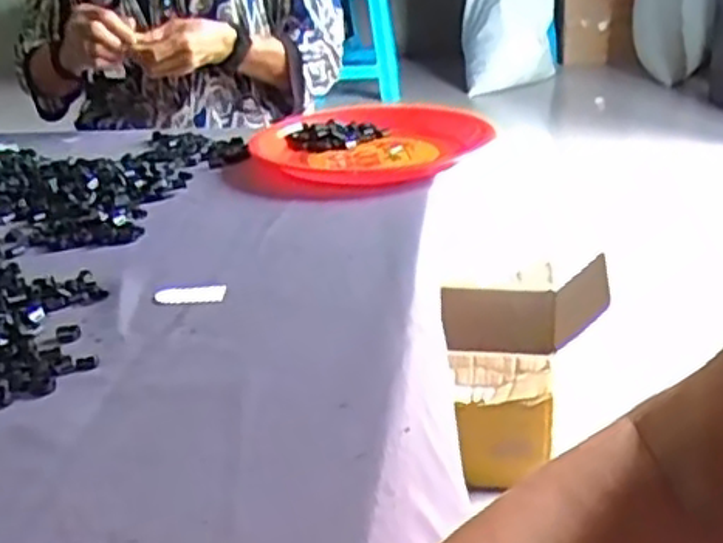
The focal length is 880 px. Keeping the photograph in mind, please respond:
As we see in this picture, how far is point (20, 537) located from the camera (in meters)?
0.427

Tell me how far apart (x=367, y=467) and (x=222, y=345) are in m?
0.172

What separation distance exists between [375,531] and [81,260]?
404 mm

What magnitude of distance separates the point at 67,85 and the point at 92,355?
0.719m

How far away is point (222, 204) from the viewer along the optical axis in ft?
2.820

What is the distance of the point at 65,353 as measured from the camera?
0.582 meters

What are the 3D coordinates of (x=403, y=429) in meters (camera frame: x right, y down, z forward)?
(0.024, 0.090, 0.500)

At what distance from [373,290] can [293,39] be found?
738 mm

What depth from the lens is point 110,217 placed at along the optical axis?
800mm

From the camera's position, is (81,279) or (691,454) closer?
(691,454)

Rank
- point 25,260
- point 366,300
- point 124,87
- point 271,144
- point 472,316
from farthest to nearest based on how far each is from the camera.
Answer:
point 124,87
point 472,316
point 271,144
point 25,260
point 366,300

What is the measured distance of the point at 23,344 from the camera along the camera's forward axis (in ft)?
1.929

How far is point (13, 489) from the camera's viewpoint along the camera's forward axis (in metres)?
0.459

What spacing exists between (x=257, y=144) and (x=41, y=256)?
0.310 meters

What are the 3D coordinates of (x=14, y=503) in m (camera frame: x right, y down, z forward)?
(-0.173, 0.116, 0.449)

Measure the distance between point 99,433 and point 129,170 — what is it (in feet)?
1.512

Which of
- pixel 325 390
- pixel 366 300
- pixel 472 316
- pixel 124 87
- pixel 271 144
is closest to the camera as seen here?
pixel 325 390

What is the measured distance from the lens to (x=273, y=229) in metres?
0.784

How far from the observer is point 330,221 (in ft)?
2.622

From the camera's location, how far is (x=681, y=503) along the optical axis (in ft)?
1.127

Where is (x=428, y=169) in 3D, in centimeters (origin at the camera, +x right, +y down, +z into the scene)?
(6.7, -10.3, 88.6)

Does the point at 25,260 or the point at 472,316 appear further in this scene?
the point at 472,316

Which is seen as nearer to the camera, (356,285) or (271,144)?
(356,285)
